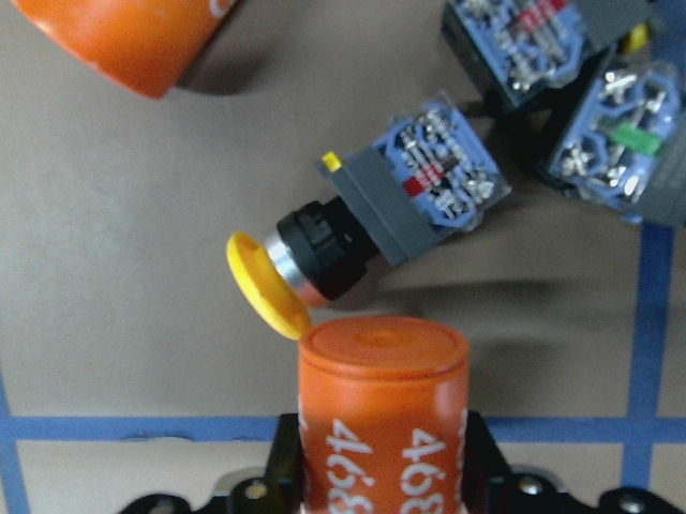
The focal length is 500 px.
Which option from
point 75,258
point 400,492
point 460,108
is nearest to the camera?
point 400,492

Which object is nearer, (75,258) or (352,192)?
(352,192)

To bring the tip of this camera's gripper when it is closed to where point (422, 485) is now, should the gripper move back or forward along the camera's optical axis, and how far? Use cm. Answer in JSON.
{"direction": "back", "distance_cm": 3.7}

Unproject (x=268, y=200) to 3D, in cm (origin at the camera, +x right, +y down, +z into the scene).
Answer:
(-2.7, -1.9, 16.7)

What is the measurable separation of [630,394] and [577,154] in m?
0.091

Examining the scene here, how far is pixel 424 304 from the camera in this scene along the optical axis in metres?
0.168

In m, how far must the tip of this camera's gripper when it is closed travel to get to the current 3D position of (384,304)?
0.043

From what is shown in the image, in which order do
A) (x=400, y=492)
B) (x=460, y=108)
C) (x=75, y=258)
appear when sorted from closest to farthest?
(x=400, y=492)
(x=460, y=108)
(x=75, y=258)

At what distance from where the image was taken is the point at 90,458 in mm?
193

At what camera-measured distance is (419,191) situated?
0.433ft

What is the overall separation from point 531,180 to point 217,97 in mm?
104

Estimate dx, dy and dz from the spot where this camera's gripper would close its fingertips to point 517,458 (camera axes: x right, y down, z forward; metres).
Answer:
(0.049, 0.014, 0.016)

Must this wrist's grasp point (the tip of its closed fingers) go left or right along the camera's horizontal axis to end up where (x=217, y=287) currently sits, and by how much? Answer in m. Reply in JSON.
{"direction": "left", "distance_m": 0.058}

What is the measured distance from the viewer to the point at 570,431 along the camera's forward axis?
17.3cm

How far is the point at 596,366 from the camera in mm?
167

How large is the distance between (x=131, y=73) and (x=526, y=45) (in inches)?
3.97

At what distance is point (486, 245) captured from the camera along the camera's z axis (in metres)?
0.162

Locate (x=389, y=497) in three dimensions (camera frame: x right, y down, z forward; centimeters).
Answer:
(1.0, 5.9, 12.2)

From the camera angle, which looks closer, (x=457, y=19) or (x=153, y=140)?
(x=457, y=19)

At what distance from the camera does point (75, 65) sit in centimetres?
16.4

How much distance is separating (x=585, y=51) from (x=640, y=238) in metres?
0.067

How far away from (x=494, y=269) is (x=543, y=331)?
0.090ft

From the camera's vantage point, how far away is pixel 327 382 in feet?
0.401

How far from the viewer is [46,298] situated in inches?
7.13

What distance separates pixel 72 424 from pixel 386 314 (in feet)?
0.424

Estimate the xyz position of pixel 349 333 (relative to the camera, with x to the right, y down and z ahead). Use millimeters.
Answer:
(1, 22, 139)

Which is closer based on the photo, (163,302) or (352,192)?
(352,192)
